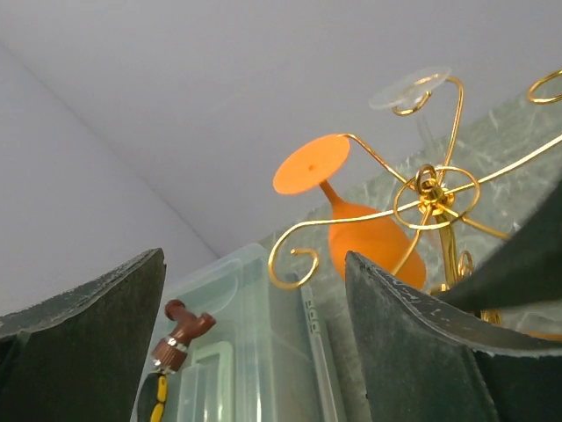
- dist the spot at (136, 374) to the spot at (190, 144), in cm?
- About 65.8 cm.
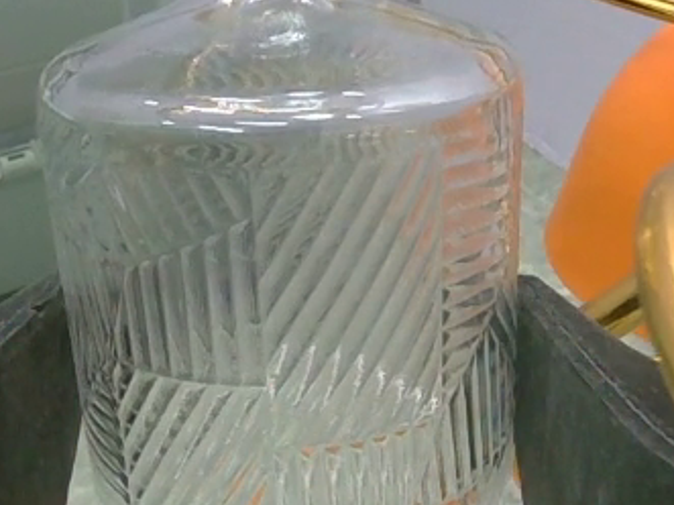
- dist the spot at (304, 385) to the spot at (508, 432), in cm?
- About 3.8 cm.
